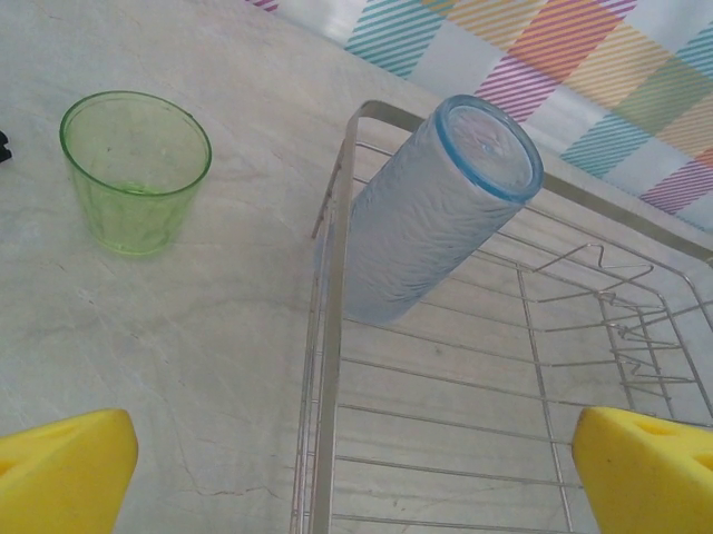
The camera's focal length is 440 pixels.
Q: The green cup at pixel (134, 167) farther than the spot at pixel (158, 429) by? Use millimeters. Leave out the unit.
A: 55
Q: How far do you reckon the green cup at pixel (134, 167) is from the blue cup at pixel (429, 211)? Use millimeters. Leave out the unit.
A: 202
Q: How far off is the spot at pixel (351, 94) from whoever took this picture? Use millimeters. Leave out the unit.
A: 470
